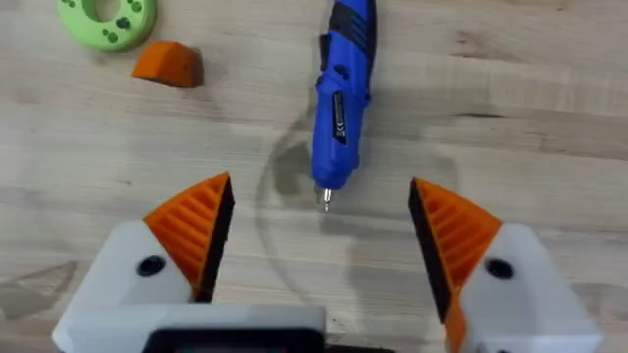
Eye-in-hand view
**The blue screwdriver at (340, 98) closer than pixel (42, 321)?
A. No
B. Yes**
B

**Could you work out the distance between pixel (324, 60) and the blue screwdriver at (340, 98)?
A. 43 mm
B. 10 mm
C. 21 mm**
A

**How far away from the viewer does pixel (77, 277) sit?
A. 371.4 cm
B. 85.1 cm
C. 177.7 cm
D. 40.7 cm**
D

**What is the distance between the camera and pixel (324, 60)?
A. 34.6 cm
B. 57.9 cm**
A

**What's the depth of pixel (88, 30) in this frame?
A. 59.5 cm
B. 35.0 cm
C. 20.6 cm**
B

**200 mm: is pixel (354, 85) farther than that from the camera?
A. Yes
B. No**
A

